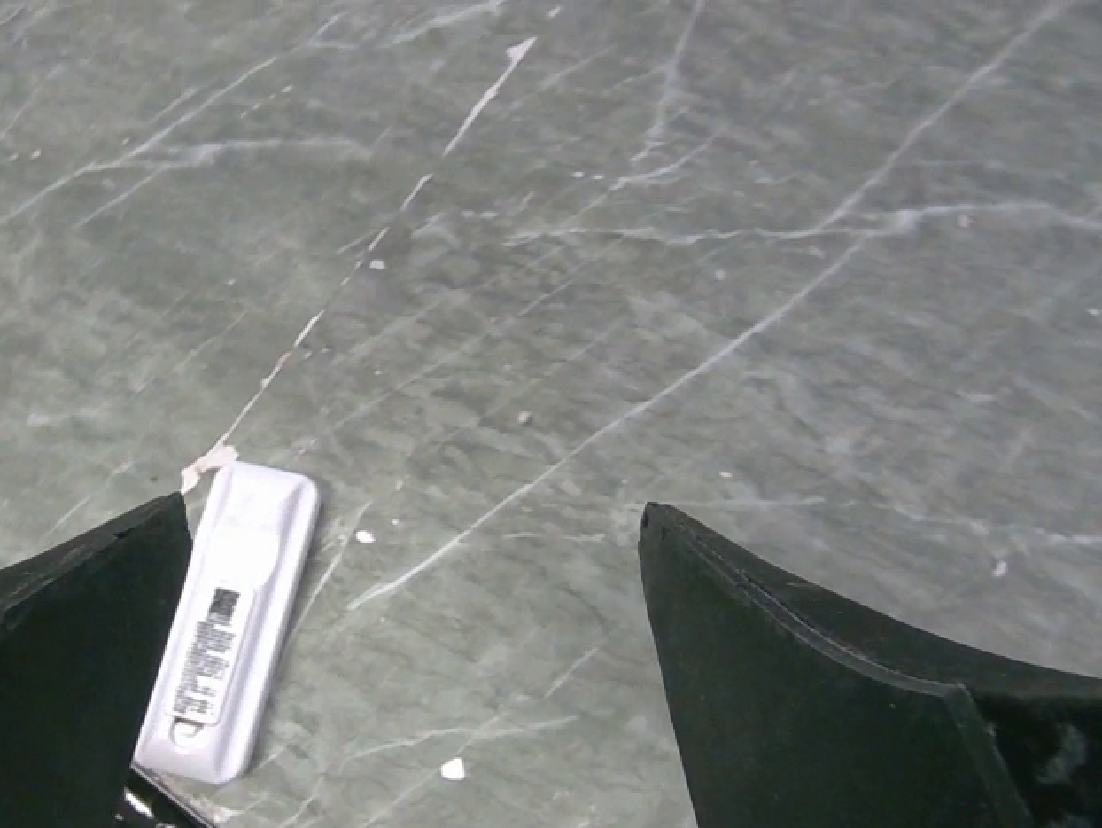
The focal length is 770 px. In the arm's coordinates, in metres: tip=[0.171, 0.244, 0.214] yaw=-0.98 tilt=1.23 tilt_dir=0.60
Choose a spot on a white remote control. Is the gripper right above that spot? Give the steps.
White remote control: pixel (197, 736)
Going straight down, the gripper lands at: (447, 626)
Gap right in the image ≈ -0.100 m
Gap up in the image ≈ -0.045 m
Image right, in the arm's axes = (cos(yaw), sin(yaw)) = (cos(-0.98), sin(-0.98)) = (0.557, -0.830)
Image up, in the arm's axes = (-sin(yaw), cos(yaw)) = (0.830, 0.557)
Move = gap right × image right + gap up × image up = -0.100 × (0.557, -0.830) + (-0.045) × (0.830, 0.557) = (-0.093, 0.058) m
New position = tip + move = (0.171, 0.244) + (-0.093, 0.058) = (0.078, 0.302) m
Length of the move = √((-0.093)² + 0.058²) = 0.110 m
Lined up (within 0.02 m)? 0.110 ≥ 0.02, so no
